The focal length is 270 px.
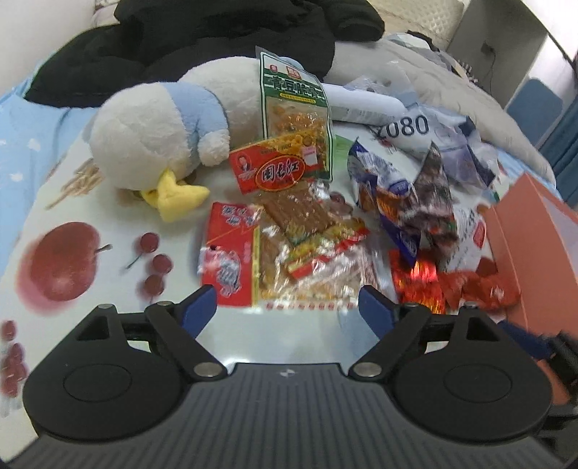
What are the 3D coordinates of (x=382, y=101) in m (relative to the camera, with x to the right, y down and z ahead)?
(0.157, -0.210, 0.399)

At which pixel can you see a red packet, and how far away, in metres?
(271, 167), 0.261 metres

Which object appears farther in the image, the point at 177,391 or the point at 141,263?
the point at 141,263

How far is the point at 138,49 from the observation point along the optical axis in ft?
1.118

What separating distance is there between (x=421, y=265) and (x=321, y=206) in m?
0.127

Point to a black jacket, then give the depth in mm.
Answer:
(216, 32), 363 mm

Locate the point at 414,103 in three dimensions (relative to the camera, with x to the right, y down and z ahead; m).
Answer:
(0.248, -0.243, 0.449)

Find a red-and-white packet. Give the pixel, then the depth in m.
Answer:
(229, 260), 0.231 m

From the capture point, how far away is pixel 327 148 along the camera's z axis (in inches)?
12.06

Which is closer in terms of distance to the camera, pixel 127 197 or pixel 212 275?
pixel 212 275

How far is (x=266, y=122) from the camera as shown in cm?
25.5

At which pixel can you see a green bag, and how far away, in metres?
(294, 108), 0.271 metres

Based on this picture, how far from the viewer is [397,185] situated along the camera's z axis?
0.288 metres

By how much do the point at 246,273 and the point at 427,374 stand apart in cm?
18.8

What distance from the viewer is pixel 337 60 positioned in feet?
1.535

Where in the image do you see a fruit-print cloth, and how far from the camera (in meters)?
(90, 201), 0.225 meters

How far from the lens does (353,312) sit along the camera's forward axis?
228 millimetres

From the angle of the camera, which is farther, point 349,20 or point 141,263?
point 349,20

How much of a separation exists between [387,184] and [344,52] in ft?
1.202

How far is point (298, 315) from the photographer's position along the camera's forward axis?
0.711 feet

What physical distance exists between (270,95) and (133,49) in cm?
32.5

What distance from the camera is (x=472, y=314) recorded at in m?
0.079
